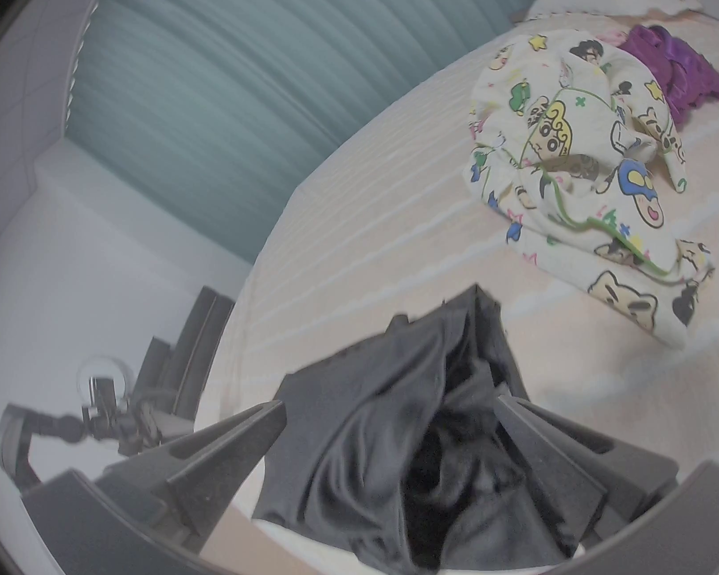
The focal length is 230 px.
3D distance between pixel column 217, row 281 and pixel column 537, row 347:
2.50 m
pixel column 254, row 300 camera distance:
0.69 m
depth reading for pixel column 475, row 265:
0.20 m
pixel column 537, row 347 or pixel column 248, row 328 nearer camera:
pixel column 537, row 347
